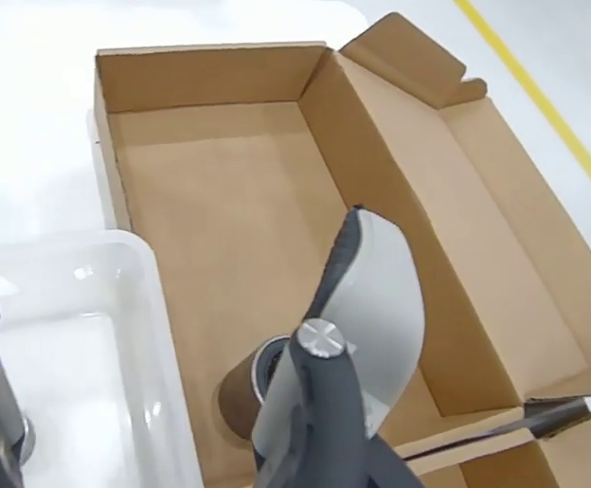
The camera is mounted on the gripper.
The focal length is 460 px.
Query: Estimate how far from the lens the surface at column 278, row 101 is. (Unit: inches)
Result: Estimated at 17.8 inches.
Query: how far is it the surface at column 121, row 301 to the surface at column 9, row 323
(Unit: inches)
Result: It's about 3.1 inches.
Query: Is it more than 20 inches from the camera to the surface at column 349, row 184? (yes/no)
Result: no
Query: depth of the surface at column 432, row 27
(Unit: inches)
Result: The camera is 70.5 inches from the surface at column 432, row 27.
